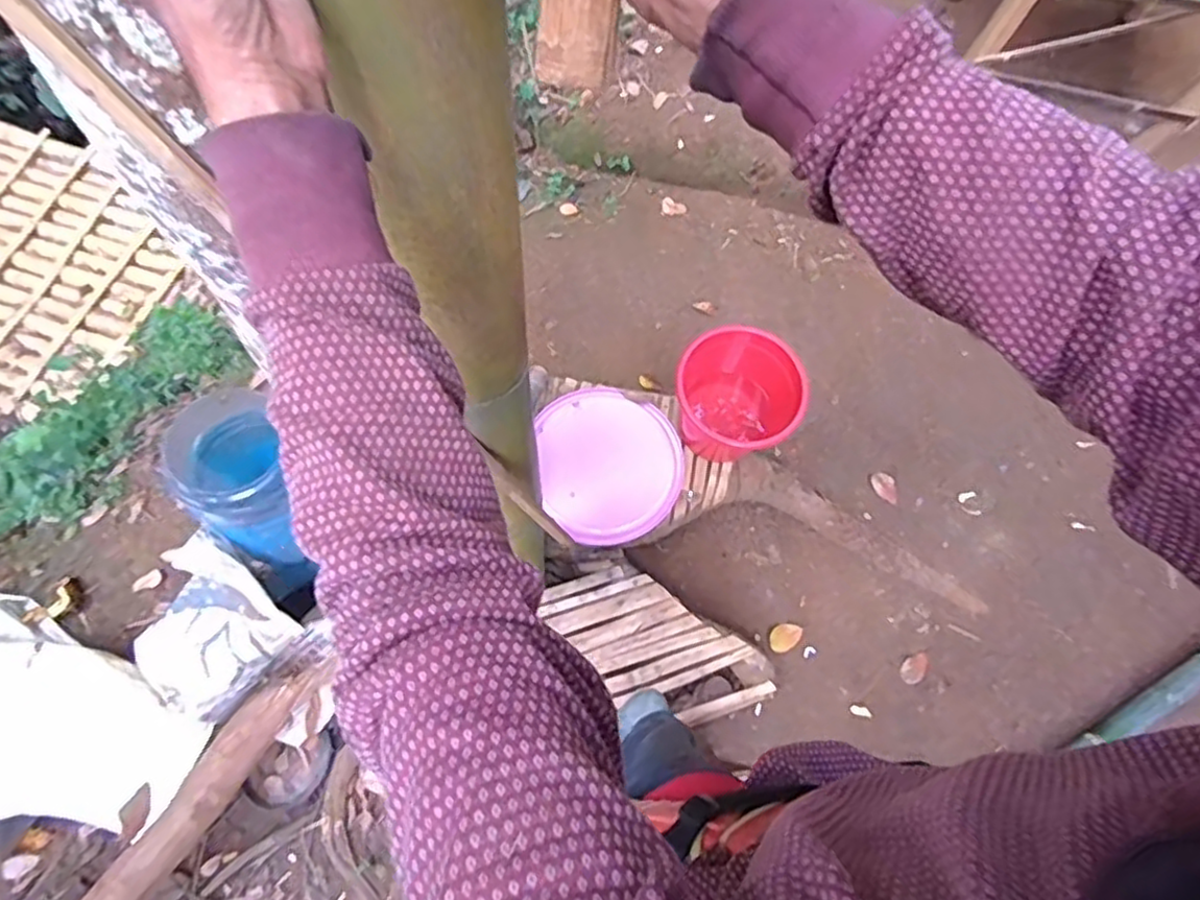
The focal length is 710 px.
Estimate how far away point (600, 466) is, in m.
1.706
